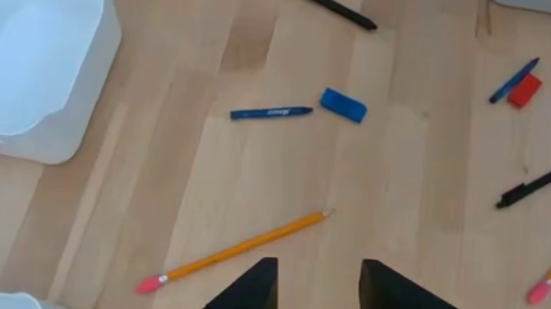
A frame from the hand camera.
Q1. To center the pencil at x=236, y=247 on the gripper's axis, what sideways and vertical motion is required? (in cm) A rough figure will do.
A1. Left 6 centimetres / down 11 centimetres

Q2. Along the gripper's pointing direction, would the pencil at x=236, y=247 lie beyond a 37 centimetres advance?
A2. No

